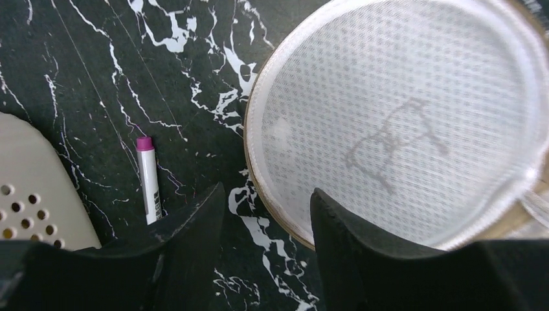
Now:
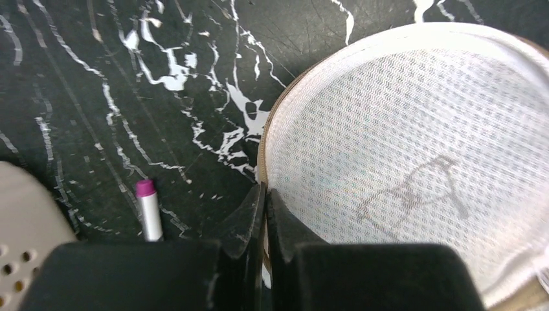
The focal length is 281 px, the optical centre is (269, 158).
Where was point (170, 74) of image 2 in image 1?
[172, 36]
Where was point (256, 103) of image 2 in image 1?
[250, 66]
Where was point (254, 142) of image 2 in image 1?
[247, 102]
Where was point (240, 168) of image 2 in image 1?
[233, 127]
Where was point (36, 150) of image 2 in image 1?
[43, 107]
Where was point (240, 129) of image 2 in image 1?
[235, 90]
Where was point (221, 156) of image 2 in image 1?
[216, 115]
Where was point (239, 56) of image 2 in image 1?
[235, 21]
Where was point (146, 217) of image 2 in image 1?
[144, 172]
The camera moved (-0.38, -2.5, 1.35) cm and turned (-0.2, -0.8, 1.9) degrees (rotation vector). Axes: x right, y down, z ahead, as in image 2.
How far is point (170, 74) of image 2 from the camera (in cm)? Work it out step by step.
Match in image 1: (172, 36)
Lens distortion: small
Without the rotation = (172, 36) rotated by (0.2, 0.8, -1.9) degrees = (172, 39)
Disparity in y = 39 − 74 = -35 px
Pixels from centre = 39 − 158 = -119 px
Depth = (focal length × move down − pixels from centre × move ahead) ÷ disparity = (281 × (-2.5) − (-119) × 1.35) ÷ (-35) = (-702.5 − (-160.65)) ÷ (-35) = -541.85 ÷ (-35) = 15.5 cm
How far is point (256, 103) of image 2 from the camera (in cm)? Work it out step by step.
Match in image 1: (250, 66)
Lens distortion: small
Without the rotation = (250, 66) rotated by (0.2, 0.8, -1.9) degrees = (251, 66)
Disparity in y = 66 − 103 = -37 px
Pixels from centre = 66 − 158 = -92 px
Depth = (focal length × move down − pixels from centre × move ahead) ÷ disparity = (281 × (-2.5) − (-92) × 1.35) ÷ (-37) = (-702.5 − (-124.2)) ÷ (-37) = -578.3 ÷ (-37) = 15.6 cm
